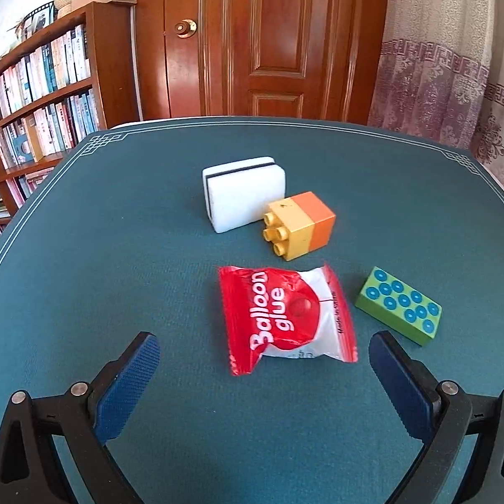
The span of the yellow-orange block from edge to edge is 5.2cm.
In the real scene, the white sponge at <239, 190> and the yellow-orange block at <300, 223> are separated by 5.0cm, point to point.
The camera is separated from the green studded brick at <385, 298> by 15.2cm.
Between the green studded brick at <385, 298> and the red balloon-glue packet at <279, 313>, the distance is 7.2cm.
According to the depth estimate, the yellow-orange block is 16.9cm from the camera.
